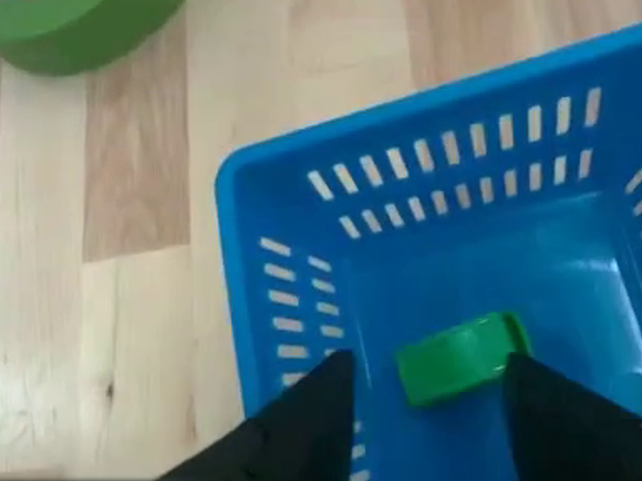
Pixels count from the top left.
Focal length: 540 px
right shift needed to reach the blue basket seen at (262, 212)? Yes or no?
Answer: no
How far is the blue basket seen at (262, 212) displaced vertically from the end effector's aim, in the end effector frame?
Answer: up: 2.5 cm
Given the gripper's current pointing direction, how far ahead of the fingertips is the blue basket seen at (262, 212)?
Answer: about 3.7 cm
